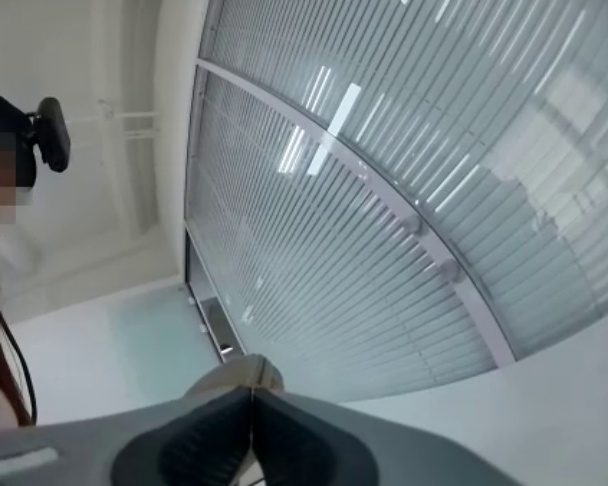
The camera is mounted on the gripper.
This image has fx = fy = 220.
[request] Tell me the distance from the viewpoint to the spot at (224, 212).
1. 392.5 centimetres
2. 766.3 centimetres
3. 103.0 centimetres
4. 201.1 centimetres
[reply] 3
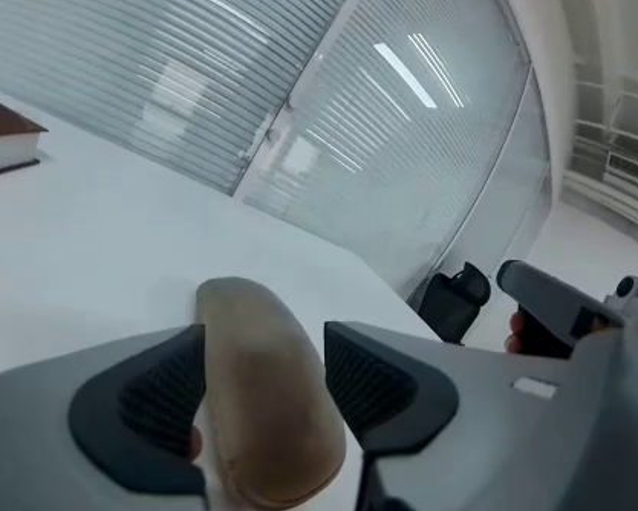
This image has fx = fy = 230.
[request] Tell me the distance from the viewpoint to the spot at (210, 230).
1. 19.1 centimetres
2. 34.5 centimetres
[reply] 2
